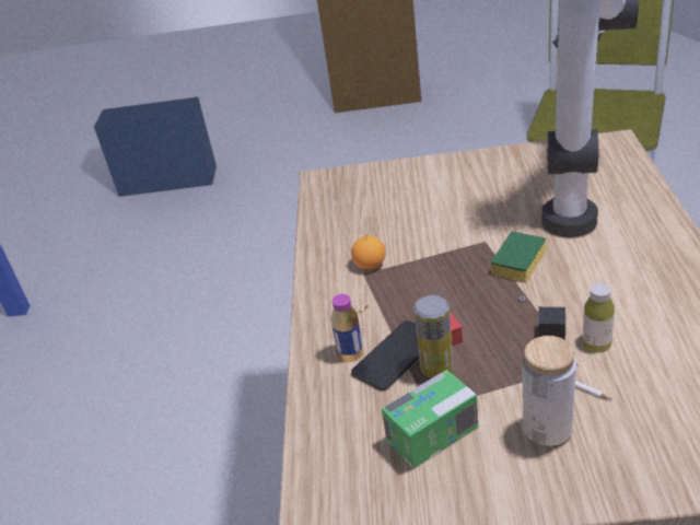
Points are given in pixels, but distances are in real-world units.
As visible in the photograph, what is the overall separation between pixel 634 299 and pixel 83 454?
1.822m

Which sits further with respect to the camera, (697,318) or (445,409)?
(697,318)

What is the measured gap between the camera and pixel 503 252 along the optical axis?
56.80 inches

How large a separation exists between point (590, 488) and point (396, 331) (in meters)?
0.417

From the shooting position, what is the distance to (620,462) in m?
1.082

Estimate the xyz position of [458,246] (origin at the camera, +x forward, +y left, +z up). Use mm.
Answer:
(1528, -210, 31)

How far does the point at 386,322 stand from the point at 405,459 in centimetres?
30.5

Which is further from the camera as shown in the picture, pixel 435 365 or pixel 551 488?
pixel 435 365

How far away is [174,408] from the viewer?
2590mm

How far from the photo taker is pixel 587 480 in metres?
1.065

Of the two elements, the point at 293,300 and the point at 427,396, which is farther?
the point at 293,300

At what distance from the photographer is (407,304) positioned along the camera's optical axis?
55.45 inches

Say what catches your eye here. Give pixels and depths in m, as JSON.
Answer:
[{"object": "jar", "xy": [548, 389], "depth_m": 1.047}, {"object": "sponge", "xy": [518, 256], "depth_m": 1.426}, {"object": "cube", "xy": [552, 322], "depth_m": 1.261}, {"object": "phone", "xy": [389, 358], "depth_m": 1.292}]

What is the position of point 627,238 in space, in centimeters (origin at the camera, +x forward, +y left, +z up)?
(147.8, -51.7, 4.4)

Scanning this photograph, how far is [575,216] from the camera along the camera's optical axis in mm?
1496

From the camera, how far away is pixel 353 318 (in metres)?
1.266

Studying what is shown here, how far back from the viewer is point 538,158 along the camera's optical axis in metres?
1.754

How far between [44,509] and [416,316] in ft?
5.389
